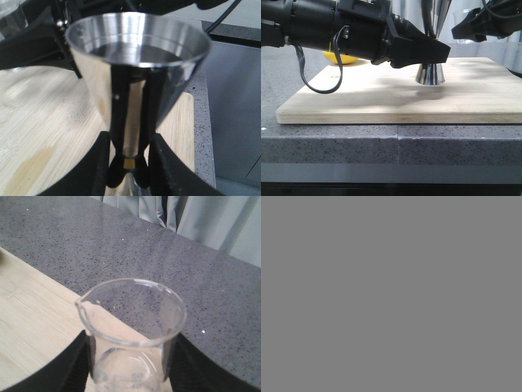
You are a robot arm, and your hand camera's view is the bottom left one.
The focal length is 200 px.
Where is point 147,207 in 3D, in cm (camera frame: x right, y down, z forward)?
(3.8, -20.4, 49.8)

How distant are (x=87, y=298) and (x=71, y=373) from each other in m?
0.048

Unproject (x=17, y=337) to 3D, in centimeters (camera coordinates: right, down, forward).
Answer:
(-10.5, 4.4, 18.5)

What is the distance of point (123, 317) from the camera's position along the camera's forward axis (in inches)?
5.37

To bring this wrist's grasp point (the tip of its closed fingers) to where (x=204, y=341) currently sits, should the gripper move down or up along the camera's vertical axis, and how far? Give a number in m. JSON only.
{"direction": "down", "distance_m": 0.031}

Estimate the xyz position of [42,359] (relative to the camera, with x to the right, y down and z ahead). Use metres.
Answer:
(-0.077, 0.060, 0.173)

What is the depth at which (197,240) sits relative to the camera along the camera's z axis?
47.3cm

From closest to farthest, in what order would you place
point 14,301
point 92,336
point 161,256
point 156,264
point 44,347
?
1. point 92,336
2. point 44,347
3. point 14,301
4. point 156,264
5. point 161,256

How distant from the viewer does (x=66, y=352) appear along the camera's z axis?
87 millimetres

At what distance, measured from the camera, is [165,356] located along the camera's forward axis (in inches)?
4.60

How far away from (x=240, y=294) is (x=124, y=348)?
316 mm

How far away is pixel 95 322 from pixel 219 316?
8.75 inches

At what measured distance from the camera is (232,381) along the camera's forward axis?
2.67 inches

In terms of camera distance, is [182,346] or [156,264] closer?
[182,346]

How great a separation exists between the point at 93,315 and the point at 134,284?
31mm

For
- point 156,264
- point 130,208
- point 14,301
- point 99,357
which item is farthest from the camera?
point 130,208

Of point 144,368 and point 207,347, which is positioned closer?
point 144,368

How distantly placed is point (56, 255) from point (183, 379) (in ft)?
0.959

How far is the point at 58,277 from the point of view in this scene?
0.929 feet

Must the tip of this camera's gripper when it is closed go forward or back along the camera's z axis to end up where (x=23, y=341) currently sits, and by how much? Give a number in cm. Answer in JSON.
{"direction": "forward", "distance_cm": 6.6}

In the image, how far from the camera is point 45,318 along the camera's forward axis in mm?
206

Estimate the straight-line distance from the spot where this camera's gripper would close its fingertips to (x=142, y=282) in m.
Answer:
0.037

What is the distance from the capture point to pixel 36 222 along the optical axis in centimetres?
40.1

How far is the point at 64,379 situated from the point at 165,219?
0.472 meters

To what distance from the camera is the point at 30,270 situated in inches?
10.14

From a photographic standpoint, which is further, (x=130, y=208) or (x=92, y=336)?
(x=130, y=208)

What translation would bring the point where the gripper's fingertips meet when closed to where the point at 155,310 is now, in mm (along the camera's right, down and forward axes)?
(15, -18, 18)
